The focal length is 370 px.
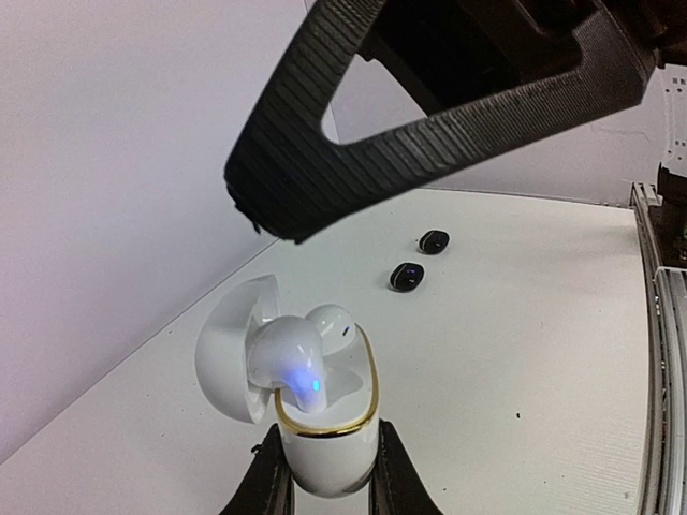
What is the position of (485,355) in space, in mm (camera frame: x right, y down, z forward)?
(180, 124, 394)

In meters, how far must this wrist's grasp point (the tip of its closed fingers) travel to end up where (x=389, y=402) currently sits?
0.31

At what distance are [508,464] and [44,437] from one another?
0.64 m

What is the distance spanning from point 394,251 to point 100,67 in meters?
0.59

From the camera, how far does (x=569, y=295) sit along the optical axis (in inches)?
17.00

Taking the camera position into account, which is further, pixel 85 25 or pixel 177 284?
pixel 177 284

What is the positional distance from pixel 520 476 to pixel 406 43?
1.127ft

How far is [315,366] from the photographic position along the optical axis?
0.07m

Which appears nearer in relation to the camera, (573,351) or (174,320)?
(573,351)

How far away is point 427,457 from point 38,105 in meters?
0.67

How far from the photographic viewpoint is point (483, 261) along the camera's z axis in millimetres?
551

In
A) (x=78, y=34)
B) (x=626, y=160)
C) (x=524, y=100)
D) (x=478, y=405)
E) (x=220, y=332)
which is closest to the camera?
(x=524, y=100)

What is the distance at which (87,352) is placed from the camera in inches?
19.91

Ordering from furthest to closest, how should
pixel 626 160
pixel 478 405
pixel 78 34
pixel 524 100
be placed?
pixel 626 160 > pixel 78 34 > pixel 478 405 > pixel 524 100

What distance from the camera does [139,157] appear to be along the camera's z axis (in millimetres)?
538

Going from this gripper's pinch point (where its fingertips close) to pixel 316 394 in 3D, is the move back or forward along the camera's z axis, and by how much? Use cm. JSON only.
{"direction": "back", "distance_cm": 2.7}

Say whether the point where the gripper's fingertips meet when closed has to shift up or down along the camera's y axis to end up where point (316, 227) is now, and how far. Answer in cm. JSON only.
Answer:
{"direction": "up", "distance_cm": 5.6}

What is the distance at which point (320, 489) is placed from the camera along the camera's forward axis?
71mm

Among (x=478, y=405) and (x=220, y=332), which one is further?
(x=478, y=405)

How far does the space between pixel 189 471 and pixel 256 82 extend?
2.312 feet

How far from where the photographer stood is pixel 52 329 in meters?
0.45

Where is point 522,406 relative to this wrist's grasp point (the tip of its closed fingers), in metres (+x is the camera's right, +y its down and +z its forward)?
(0.195, 0.108, 0.226)

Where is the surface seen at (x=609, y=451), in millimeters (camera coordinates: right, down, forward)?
(260, 189, 239)

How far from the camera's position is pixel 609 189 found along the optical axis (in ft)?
2.04

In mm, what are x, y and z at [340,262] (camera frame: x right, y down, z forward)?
(14, 21, 655)

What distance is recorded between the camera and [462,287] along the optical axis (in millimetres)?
512

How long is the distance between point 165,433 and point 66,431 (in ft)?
0.67
